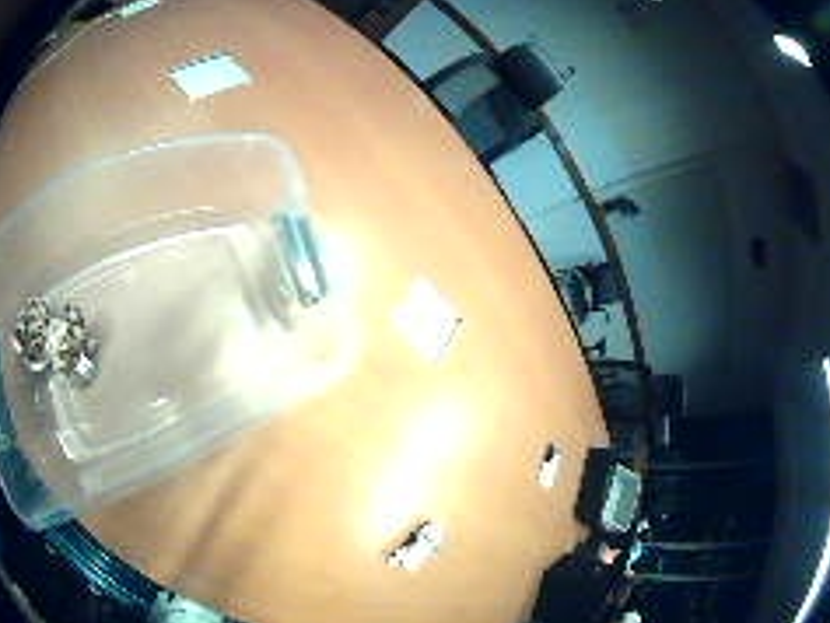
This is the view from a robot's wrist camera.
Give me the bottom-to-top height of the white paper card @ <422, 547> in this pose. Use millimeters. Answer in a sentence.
As it sits, the white paper card @ <422, 547> is 44 millimetres tall.
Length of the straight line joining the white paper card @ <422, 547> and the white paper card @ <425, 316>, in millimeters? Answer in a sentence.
The distance of the white paper card @ <422, 547> from the white paper card @ <425, 316> is about 499 millimetres.
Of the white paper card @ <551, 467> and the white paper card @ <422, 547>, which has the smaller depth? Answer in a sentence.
From the camera's viewpoint, the closer of the white paper card @ <551, 467> and the white paper card @ <422, 547> is the white paper card @ <422, 547>.
